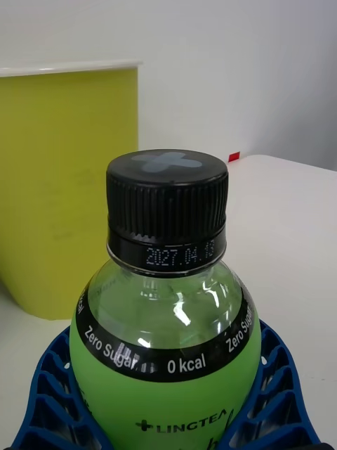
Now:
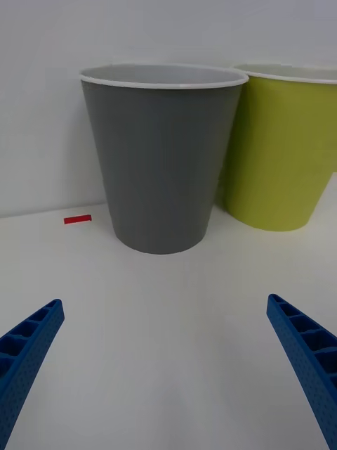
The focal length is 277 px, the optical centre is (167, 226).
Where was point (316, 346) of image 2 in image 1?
on the gripper
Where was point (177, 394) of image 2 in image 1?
out of view
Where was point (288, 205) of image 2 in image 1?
[79, 280]
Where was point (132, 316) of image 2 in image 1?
out of view
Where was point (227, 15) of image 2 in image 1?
out of view
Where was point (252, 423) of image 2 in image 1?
out of view
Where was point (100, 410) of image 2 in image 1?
out of view
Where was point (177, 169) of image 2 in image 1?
out of view
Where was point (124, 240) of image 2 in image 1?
out of view
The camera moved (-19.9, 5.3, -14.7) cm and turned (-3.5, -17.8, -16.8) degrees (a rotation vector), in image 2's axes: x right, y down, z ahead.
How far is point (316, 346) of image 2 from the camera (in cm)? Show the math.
Match in image 1: it moves with the camera, so can't triangulate
Depth by eye ~ 11.2 cm
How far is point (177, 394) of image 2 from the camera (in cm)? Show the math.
Match in image 1: out of view, so can't triangulate
Depth by eye ~ 24.7 cm
